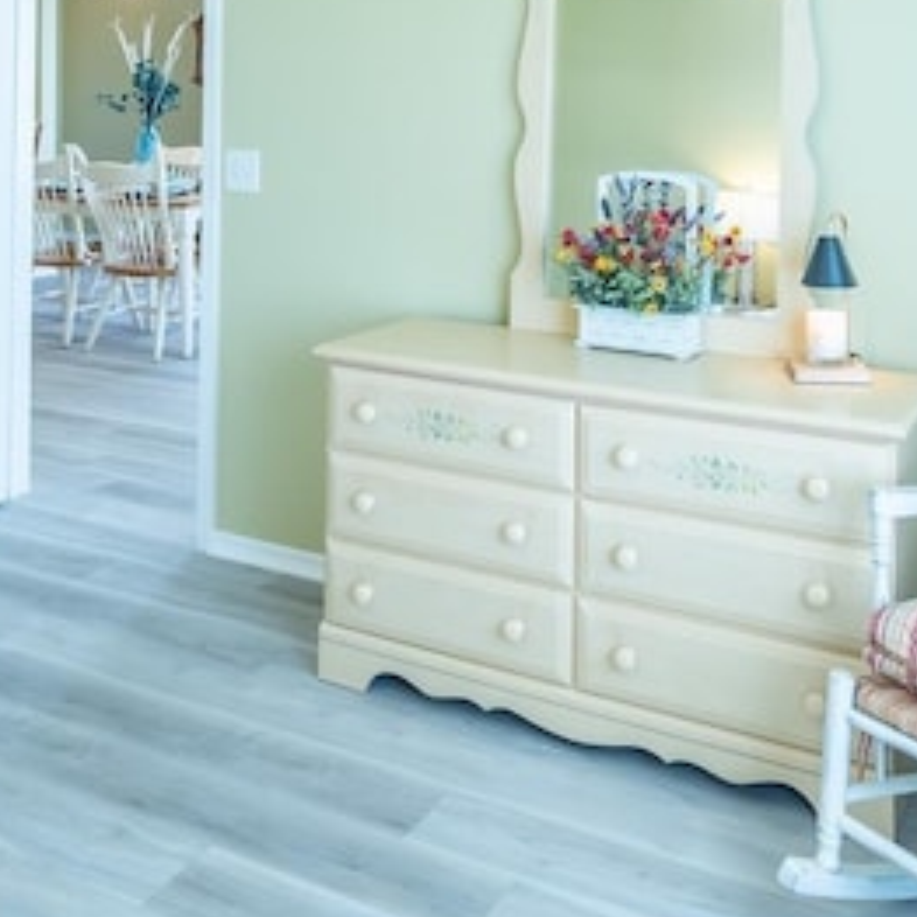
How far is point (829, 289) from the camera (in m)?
2.747
